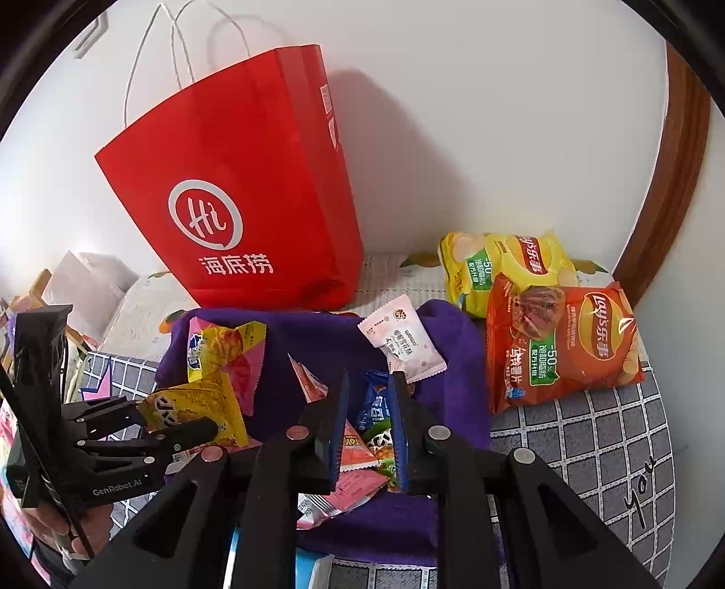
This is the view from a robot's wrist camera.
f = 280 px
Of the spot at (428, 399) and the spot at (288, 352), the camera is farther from the spot at (288, 352).
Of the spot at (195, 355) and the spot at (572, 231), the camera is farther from the spot at (572, 231).
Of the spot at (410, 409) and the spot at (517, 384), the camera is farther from the spot at (517, 384).
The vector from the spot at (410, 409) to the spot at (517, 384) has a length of 0.163 metres.
